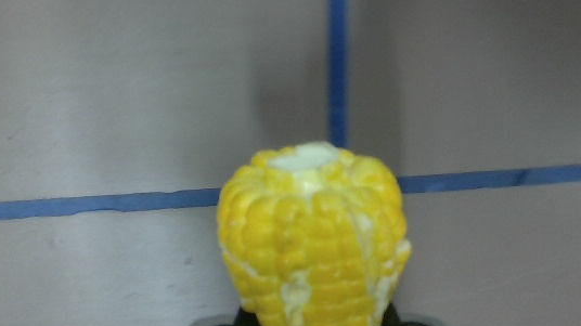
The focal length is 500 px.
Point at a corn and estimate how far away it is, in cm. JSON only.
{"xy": [315, 248], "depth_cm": 11.0}
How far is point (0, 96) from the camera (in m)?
0.256
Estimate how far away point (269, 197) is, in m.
0.118
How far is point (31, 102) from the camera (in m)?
0.257
